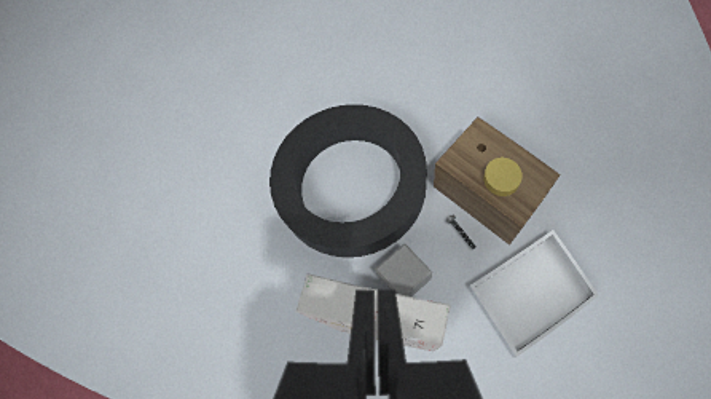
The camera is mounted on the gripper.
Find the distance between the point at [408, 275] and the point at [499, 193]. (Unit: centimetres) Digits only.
7.6
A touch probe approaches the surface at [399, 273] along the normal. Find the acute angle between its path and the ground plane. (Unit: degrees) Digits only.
90
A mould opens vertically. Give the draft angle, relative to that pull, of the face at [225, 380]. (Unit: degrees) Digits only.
90
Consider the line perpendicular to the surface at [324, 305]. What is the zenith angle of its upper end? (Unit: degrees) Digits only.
0
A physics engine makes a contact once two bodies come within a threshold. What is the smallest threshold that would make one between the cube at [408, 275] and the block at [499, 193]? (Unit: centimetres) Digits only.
5.1
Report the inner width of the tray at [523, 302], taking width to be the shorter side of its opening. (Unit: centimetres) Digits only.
5.1
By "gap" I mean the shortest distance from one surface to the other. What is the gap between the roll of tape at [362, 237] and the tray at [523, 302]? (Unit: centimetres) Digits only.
5.8
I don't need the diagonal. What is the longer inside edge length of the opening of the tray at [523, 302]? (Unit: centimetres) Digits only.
6.6
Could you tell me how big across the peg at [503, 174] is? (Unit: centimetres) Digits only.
2.4
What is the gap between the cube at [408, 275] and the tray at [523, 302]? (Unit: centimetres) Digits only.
2.6
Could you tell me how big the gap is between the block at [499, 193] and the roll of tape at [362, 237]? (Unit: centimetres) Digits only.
0.5
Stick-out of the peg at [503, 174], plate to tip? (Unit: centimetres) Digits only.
0.7
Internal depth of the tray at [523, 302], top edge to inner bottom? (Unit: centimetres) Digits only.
0.8
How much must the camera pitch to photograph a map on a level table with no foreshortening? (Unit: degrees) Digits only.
24
